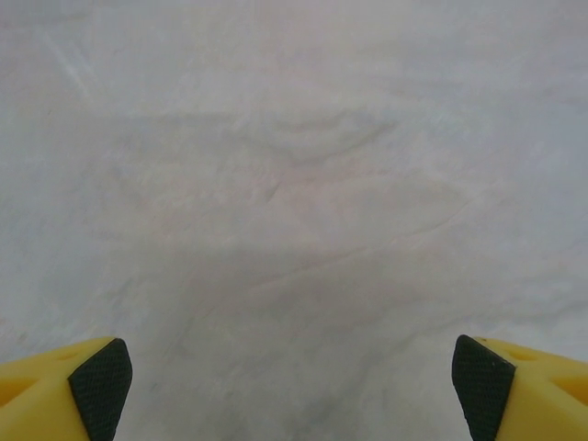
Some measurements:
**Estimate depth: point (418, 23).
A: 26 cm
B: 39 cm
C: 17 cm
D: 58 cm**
A

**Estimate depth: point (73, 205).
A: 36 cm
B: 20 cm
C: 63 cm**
B

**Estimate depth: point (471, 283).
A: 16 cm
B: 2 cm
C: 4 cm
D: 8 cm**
A

